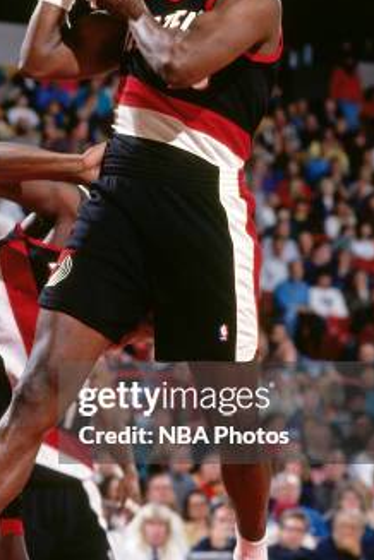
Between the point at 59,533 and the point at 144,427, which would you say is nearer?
the point at 144,427

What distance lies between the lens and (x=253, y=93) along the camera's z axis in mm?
4940

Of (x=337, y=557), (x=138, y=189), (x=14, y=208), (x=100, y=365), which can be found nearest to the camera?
(x=138, y=189)

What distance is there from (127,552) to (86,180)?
4.53 m

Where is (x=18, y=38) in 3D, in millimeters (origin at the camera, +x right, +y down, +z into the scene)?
(-2147, -3075, 20262)

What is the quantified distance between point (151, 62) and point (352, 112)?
50.2 feet

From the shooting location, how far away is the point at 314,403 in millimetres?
9730

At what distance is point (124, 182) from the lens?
478 centimetres

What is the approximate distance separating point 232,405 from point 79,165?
3.55 feet

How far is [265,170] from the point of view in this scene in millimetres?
17055

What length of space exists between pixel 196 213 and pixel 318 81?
16290 mm

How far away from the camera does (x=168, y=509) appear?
974cm

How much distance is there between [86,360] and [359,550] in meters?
5.90

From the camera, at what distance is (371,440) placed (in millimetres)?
10965

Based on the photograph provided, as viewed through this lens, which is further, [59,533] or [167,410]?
[59,533]

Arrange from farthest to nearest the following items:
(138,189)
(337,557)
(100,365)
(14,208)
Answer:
(14,208) > (337,557) > (100,365) > (138,189)

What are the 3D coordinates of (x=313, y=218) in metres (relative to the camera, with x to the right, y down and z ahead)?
(1.31, -0.64, 16.66)

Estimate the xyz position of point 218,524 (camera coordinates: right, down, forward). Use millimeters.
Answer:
(191, 1478, 9716)

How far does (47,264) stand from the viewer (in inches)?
223

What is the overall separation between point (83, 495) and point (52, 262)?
1.55m

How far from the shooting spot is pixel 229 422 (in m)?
5.09

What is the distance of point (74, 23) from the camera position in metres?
5.14

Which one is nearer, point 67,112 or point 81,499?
point 81,499
